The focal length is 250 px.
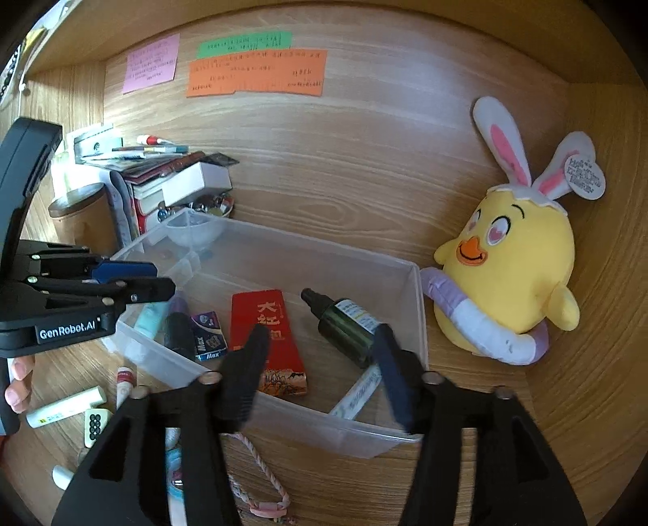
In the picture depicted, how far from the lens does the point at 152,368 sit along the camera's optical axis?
0.488 feet

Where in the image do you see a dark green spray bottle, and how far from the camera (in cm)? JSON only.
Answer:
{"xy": [344, 325], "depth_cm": 20.3}

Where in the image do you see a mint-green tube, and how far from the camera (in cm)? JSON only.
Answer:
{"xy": [150, 317], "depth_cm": 19.3}

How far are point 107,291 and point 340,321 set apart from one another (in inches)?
6.82

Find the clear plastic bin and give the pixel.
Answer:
(417, 308)

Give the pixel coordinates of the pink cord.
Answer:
(259,477)

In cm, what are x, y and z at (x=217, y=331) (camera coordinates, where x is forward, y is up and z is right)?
(20.2, -5.5, -8.9)

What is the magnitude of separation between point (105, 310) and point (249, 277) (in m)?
0.188

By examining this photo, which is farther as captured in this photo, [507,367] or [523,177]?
[507,367]

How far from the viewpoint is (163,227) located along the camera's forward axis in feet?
0.713

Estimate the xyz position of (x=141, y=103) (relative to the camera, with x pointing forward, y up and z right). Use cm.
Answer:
(27.9, 28.8, -30.8)

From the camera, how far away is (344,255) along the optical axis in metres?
0.229

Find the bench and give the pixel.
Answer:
[546,425]

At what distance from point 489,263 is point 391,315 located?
11.1 centimetres

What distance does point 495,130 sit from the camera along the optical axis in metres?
0.190

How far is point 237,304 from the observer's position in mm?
243

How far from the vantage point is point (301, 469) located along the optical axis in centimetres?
13.0

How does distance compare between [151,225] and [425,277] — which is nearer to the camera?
[425,277]

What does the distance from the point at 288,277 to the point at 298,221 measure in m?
0.113

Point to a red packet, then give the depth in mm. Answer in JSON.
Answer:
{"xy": [282, 347], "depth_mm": 189}

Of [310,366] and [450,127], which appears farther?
[450,127]

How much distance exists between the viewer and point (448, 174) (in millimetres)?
260

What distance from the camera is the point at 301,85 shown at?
24.3cm
